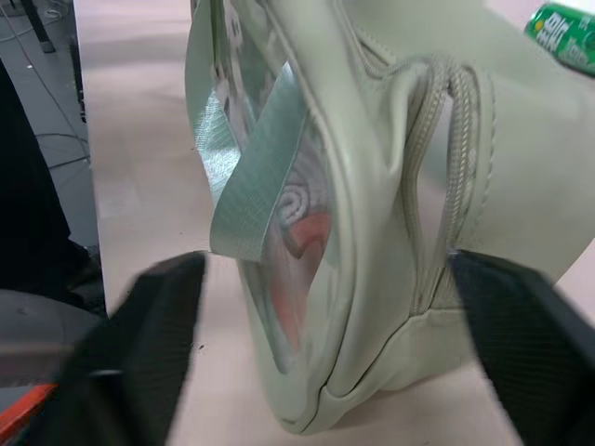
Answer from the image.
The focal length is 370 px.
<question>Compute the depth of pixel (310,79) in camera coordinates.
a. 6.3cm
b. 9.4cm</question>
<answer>b</answer>
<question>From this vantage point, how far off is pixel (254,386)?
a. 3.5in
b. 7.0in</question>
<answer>b</answer>
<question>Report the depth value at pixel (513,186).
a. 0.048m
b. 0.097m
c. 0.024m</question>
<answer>b</answer>
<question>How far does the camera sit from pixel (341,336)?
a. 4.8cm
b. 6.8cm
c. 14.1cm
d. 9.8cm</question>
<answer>d</answer>
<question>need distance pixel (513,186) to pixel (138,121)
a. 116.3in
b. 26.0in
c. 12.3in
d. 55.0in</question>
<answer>c</answer>
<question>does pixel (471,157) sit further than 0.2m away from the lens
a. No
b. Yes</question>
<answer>a</answer>
